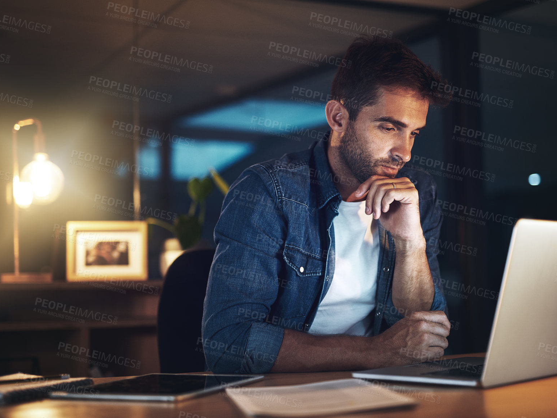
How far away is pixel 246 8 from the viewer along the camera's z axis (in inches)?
125

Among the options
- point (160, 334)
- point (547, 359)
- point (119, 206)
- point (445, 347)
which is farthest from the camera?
point (119, 206)

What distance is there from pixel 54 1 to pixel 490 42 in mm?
2646

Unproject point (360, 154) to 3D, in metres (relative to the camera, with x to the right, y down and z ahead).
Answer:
(0.25, -0.17, 1.51)

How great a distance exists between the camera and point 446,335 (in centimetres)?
109

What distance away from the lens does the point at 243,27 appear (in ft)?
10.9

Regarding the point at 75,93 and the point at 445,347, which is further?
the point at 75,93

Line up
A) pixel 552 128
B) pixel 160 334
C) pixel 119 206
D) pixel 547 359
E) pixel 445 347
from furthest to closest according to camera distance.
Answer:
pixel 119 206
pixel 552 128
pixel 160 334
pixel 445 347
pixel 547 359

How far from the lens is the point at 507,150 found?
304 centimetres

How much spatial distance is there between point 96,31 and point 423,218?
2556 millimetres

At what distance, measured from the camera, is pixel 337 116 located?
161 centimetres

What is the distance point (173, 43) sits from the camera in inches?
133

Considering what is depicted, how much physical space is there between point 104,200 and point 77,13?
1.18m

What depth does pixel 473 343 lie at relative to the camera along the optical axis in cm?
321

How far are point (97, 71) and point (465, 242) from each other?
2685 mm

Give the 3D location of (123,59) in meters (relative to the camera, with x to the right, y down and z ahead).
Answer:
(-1.05, -1.01, 3.36)

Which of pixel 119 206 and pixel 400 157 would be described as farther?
pixel 119 206

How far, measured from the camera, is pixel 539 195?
291 centimetres

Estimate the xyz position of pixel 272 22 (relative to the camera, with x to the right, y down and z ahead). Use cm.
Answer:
(-4, -125, 334)

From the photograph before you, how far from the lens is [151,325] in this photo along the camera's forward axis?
2.56 meters

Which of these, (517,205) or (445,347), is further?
(517,205)

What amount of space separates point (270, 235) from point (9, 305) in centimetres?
176

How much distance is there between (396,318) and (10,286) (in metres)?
1.82
